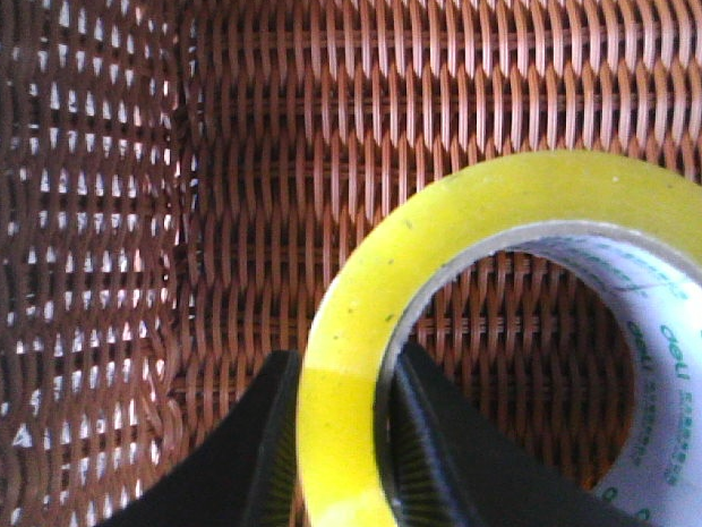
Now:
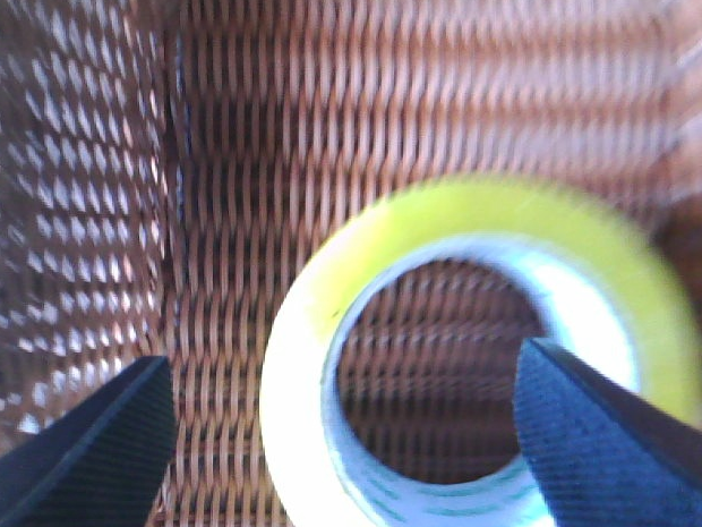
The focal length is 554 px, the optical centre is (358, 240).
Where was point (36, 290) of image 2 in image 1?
[31, 285]
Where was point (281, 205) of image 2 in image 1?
[304, 191]
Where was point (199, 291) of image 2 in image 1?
[216, 283]
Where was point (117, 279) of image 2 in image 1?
[123, 269]
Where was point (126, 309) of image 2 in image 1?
[134, 303]
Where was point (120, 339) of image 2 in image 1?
[128, 335]
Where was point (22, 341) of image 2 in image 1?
[15, 344]
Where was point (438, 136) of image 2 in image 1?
[478, 111]
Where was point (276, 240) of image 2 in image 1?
[299, 229]
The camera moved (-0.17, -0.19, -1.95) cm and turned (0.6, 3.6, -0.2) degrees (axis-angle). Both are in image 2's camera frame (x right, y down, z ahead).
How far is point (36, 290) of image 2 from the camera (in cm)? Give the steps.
In image 1: (31, 285)
Lens distortion: small
Corrected for the turn = (31, 285) rotated by (-0.6, -3.6, 0.2) degrees = (-18, 292)
Disparity in x = -18 - 36 = -54 px
Pixels from centre = -18 - 358 = -376 px
Depth = (focal length × move right - pixels from centre × move ahead) / disparity = (554 × (-0.17) - (-376) × (-1.95)) / (-54) = (-94.18 - 733.2) / (-54) = -827.38 / (-54) = 15.3 cm
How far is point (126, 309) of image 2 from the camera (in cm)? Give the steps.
In image 1: (134, 303)
Lens distortion: small
Corrected for the turn = (134, 303) rotated by (-0.6, -3.6, 0.2) degrees = (92, 310)
Disparity in x = 92 - 126 = -34 px
Pixels from centre = 92 - 358 = -266 px
Depth = (focal length × move right - pixels from centre × move ahead) / disparity = (554 × (-0.17) - (-266) × (-1.95)) / (-34) = (-94.18 - 518.7) / (-34) = -612.88 / (-34) = 18.0 cm
